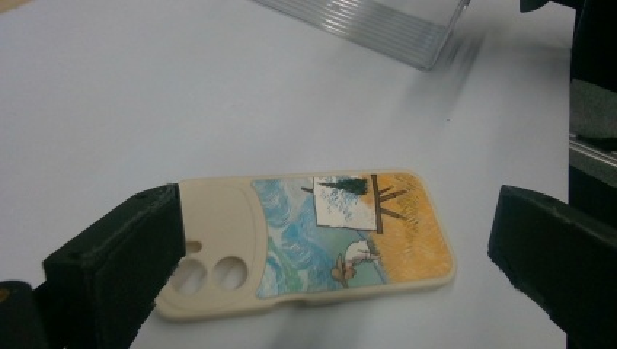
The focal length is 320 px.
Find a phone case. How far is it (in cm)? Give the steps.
Pixel: (316, 237)
Edges: (299, 175), (306, 303)
Span in pixels = sqrt((306 - 299)^2 + (303 - 175)^2) = 128 px
Actual span ≈ 7.8 cm
Distance from the camera = focal length * actual span / span in pixels = 320 * 7.8 / 128 = 19.5 cm
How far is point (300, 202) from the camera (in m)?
0.19
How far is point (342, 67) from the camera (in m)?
0.30
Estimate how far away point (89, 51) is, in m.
0.27
